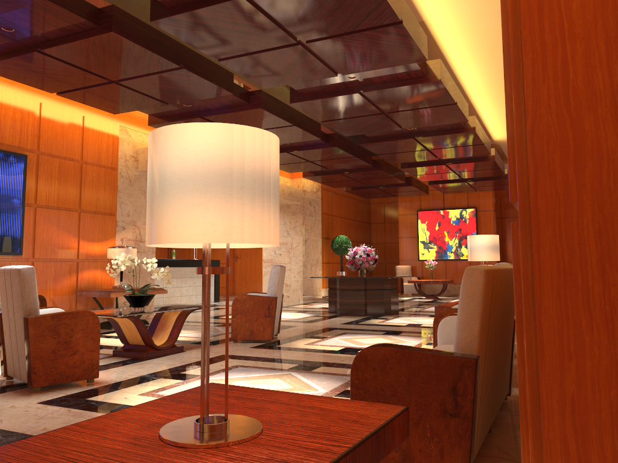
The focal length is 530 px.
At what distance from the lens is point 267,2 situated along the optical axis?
4745 millimetres

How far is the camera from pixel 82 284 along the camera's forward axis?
8.58 metres

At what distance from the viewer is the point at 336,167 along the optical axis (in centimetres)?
1264

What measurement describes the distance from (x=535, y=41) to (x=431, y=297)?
14598mm

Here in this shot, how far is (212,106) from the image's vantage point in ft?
26.7

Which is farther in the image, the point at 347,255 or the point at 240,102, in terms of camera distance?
the point at 347,255

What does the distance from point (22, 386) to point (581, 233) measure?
4463mm

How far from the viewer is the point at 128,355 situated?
5600 millimetres

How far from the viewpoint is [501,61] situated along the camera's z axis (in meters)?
8.54

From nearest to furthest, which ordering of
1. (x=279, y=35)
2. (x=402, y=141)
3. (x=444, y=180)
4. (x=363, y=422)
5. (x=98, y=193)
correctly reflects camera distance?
(x=363, y=422) < (x=279, y=35) < (x=98, y=193) < (x=402, y=141) < (x=444, y=180)

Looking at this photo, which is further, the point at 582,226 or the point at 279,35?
the point at 279,35

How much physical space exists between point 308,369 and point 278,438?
12.4 ft

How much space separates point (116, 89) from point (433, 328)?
5.13m

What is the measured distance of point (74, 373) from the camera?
4241 millimetres

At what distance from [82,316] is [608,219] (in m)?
4.12

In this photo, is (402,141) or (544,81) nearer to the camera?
(544,81)

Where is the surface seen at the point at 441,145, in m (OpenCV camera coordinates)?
(2.58, -1.26, 10.43)

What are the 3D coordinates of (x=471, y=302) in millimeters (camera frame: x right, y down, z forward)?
(701, 400, 2304)

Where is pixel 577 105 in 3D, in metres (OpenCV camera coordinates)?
(0.59, -0.23, 1.17)

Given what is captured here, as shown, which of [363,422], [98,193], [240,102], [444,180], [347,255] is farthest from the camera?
[444,180]

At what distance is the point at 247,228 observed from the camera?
1.24 meters

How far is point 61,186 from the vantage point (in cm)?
833

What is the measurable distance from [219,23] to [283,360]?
11.1 feet
